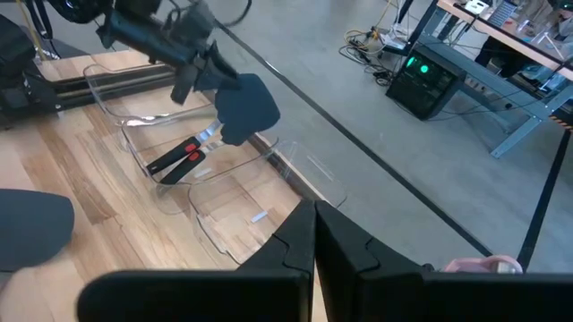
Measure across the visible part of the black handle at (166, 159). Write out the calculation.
Actual span ≈ 10.8 cm
Edges: (148, 171), (197, 140)
Span in the image = √((197 - 148)² + (171 - 140)²) = 58 px
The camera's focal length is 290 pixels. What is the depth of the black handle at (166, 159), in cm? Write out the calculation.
Distance from the camera = focal length · actual span / span in the image = 290 · 10.8 / 58 = 54.0 cm
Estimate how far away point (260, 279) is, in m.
0.04
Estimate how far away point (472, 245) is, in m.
1.88
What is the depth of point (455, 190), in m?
2.21
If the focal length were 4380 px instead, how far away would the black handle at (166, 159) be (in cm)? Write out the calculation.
Distance from the camera = focal length · actual span / span in the image = 4380 · 10.8 / 58 = 815.6 cm
